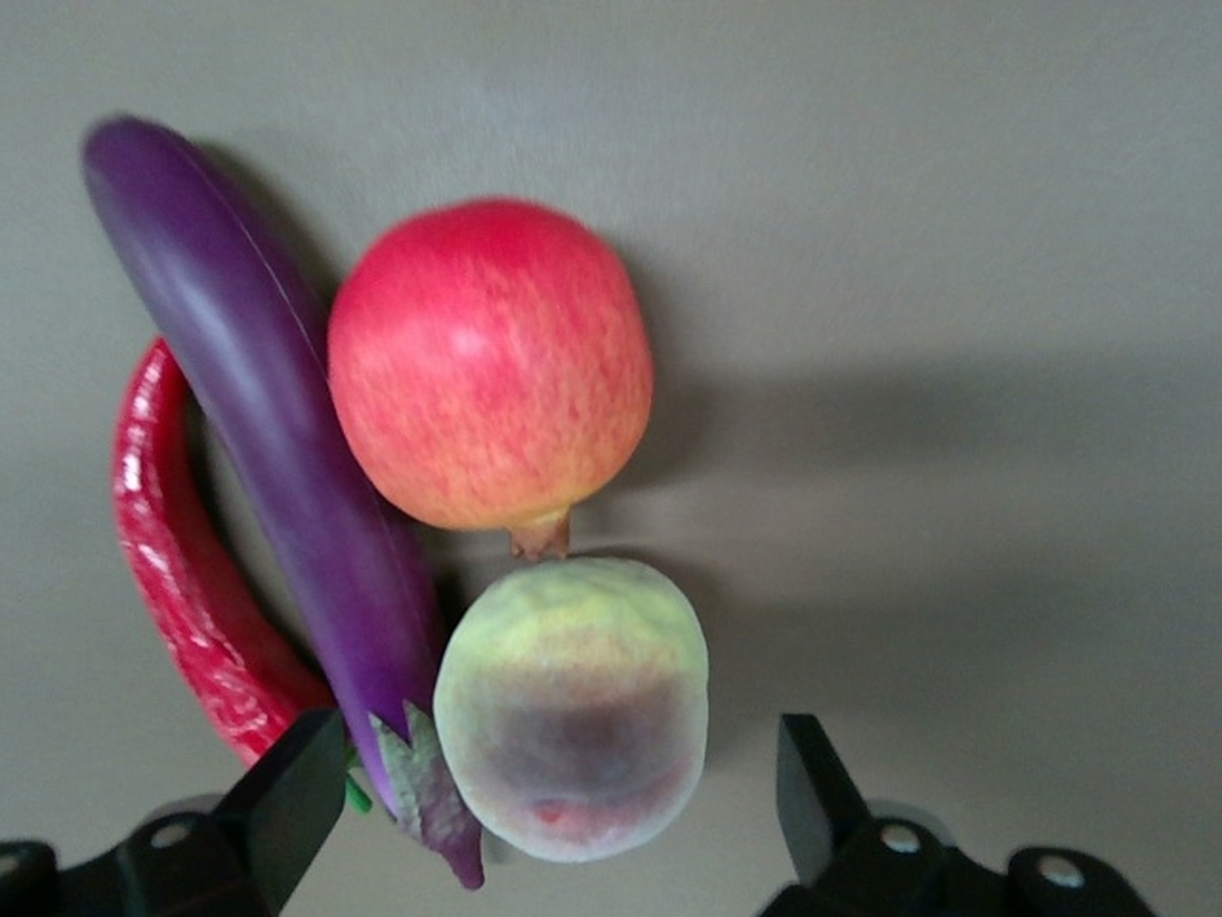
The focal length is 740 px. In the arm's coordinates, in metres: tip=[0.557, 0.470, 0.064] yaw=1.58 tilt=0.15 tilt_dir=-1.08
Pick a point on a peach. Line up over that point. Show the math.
Peach: at (571, 707)
Going straight down, the gripper lands at: (571, 718)
Error right in the image ≈ 0.000 m
Error up in the image ≈ 0.003 m
Image right, in the arm's axes = (cos(yaw), sin(yaw)) = (cos(1.58), sin(1.58)) = (-0.009, 1.000)
Image up, in the arm's axes = (-sin(yaw), cos(yaw)) = (-1.000, -0.009)
Move = error right × image right + error up × image up = 0.000 × (-0.009, 1.000) + 0.003 × (-1.000, -0.009) = (-0.003, 0.000) m
Goal = tip + move = (0.557, 0.470) + (-0.003, 0.000) = (0.554, 0.470) m
Length of the move = √((-0.003)² + 0.000²) = 0.003 m
Lined up already (within 0.02 m)? 0.003 < 0.02, so yes
